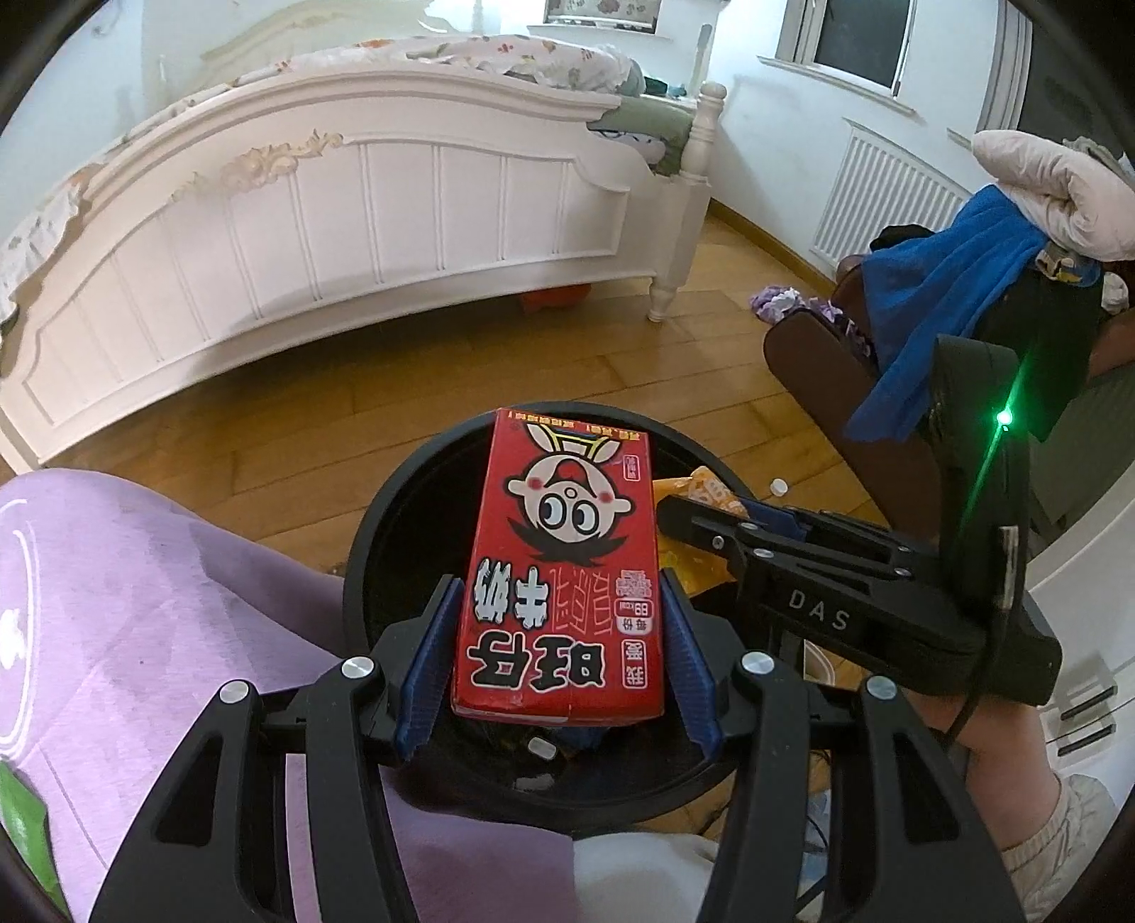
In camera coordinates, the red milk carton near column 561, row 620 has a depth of 10 centimeters.
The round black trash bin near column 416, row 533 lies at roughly 29 centimeters from the camera.
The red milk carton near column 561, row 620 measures 5 centimeters across.
